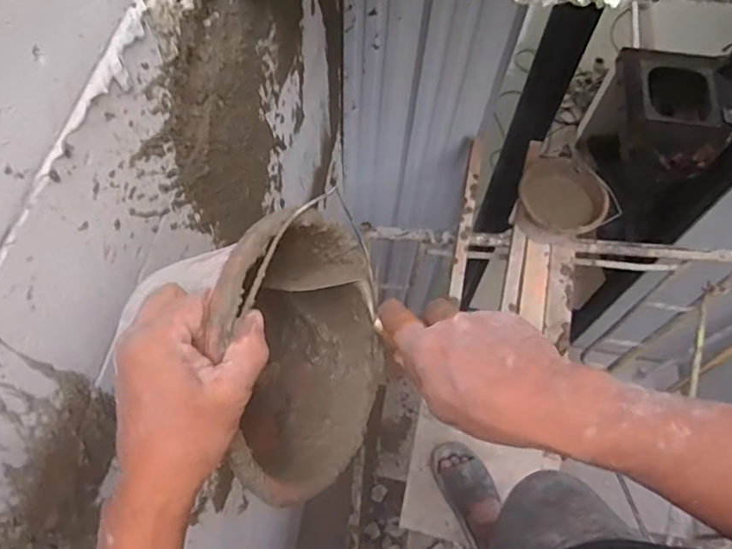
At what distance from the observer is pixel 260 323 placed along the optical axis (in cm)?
35.9

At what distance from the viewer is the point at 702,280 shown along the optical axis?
191.1 centimetres

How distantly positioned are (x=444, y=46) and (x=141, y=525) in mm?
1643

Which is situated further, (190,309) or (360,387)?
(360,387)

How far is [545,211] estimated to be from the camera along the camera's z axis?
5.078 feet

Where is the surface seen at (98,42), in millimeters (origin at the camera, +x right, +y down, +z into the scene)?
(-235, -204, 459)

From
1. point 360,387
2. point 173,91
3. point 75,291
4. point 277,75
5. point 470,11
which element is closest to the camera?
point 75,291

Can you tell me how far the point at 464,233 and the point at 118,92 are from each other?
4.344 ft

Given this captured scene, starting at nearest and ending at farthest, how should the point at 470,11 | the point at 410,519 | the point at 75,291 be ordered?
the point at 75,291 → the point at 410,519 → the point at 470,11

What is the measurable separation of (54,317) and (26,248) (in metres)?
0.077

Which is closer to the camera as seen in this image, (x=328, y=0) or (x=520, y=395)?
(x=520, y=395)

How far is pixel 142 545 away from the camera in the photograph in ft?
0.934

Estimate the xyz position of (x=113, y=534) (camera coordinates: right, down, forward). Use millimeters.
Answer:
(-141, 146, 293)

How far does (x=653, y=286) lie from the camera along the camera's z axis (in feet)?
6.827

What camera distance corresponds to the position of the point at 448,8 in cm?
151.1

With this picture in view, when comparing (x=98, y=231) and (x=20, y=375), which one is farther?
(x=98, y=231)

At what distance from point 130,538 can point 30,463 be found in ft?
0.763

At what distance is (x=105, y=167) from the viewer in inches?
19.60

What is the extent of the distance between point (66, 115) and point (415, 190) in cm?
194.9

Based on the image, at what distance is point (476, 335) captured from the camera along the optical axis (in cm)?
38.0

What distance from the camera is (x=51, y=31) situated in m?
0.401

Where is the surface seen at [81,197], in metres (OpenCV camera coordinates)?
(-0.256, -0.069, 0.468)

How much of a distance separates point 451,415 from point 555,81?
177.9 cm
